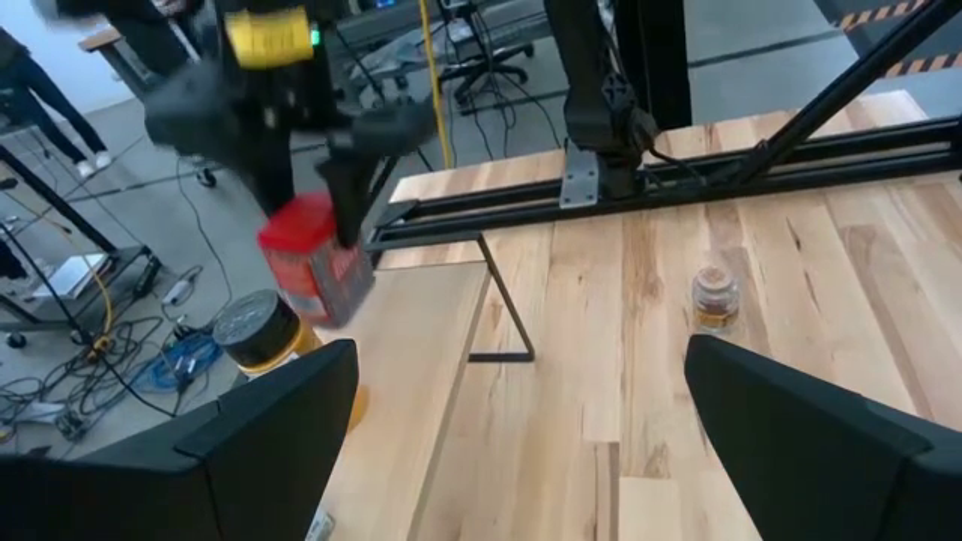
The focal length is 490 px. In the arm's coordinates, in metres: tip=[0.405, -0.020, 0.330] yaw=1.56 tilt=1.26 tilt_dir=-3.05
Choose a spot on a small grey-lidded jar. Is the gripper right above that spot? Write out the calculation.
Small grey-lidded jar: pixel (714, 295)
Where the gripper would land: below the image
Offset right in the image ≈ 0.132 m
Offset up in the image ≈ 0.278 m
Image right, in the arm's axes = (cos(yaw), sin(yaw)) = (cos(1.56), sin(1.56)) = (0.011, 1.000)
Image up, in the arm's axes = (-sin(yaw), cos(yaw)) = (-1.000, 0.011)
Move = offset right × image right + offset up × image up = 0.132 × (0.011, 1.000) + 0.278 × (-1.000, 0.011) = (-0.277, 0.135) m
Target = tip + move = (0.405, -0.020) + (-0.277, 0.135) = (0.128, 0.115) m
Length of the move = √((-0.277)² + 0.135²) = 0.308 m
Lined up (within 0.02 m)? 0.308 ≥ 0.02, so no
